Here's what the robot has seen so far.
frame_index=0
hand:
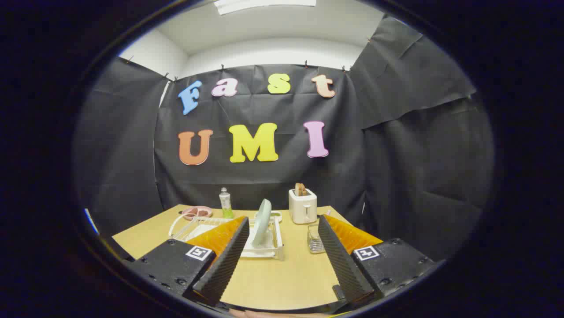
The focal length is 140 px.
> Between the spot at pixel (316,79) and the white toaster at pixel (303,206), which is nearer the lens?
The white toaster at pixel (303,206).
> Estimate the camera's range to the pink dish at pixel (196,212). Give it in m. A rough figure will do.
0.71m.
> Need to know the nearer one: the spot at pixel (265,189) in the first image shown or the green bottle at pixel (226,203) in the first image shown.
The green bottle at pixel (226,203) in the first image shown.
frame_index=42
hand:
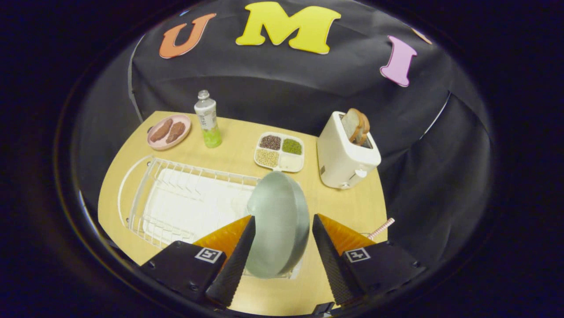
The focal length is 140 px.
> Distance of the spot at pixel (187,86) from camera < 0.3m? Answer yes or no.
No.
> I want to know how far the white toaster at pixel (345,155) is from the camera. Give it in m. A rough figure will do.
0.34m.
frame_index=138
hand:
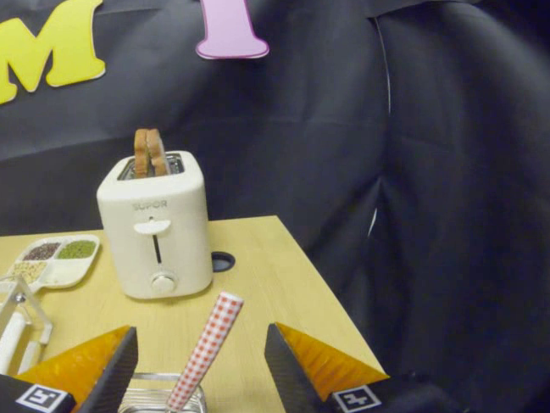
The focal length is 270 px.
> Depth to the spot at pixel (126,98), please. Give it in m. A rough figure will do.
0.47m.
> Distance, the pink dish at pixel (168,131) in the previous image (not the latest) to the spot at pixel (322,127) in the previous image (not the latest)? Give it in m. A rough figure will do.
0.71m.
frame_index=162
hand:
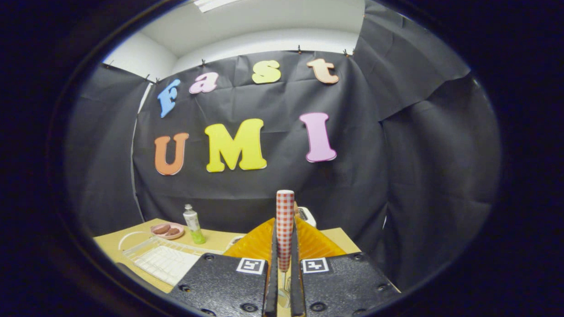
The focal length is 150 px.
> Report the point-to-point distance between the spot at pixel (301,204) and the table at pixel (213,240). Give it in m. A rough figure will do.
0.50m.
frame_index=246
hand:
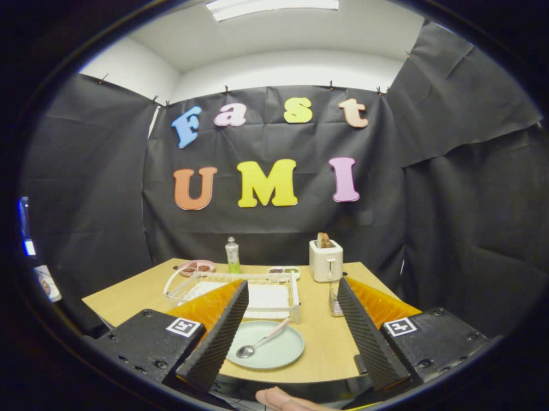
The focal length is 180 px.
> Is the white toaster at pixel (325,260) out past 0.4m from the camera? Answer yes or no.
Yes.
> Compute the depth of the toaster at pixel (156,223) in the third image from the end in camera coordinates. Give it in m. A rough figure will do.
0.27m.
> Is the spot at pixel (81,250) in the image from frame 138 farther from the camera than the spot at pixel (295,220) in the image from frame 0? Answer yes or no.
No.
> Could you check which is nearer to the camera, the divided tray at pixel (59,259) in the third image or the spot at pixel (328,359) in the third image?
The spot at pixel (328,359) in the third image.
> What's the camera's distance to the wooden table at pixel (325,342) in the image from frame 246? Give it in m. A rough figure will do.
0.31m.
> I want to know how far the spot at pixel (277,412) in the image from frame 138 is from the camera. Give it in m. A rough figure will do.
0.17m.
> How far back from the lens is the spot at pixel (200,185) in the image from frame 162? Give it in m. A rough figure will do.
0.73m.
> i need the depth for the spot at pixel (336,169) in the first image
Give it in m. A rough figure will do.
1.04m.
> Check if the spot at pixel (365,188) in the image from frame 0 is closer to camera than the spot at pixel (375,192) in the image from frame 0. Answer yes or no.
No.
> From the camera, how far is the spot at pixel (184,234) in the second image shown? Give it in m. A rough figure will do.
0.25m.
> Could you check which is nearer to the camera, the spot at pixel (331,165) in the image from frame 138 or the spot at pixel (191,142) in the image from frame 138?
The spot at pixel (191,142) in the image from frame 138.
